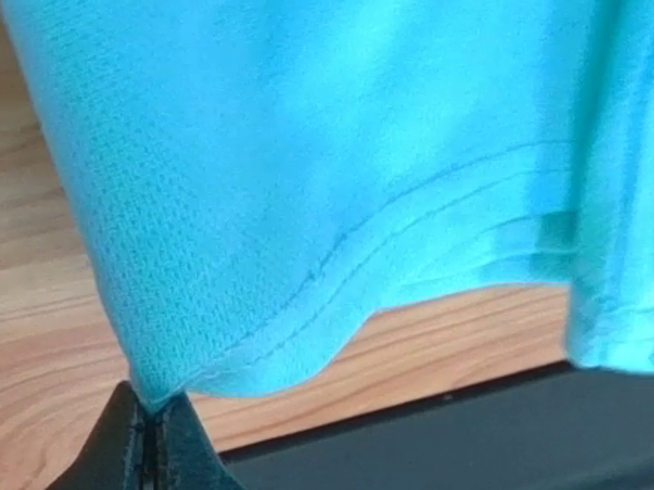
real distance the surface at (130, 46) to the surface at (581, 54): 9.4 cm
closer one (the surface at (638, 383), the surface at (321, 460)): the surface at (321, 460)
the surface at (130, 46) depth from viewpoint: 13.0 cm
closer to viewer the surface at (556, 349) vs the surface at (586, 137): the surface at (586, 137)
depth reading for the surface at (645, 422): 29.1 cm
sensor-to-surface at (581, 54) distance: 19.0 cm
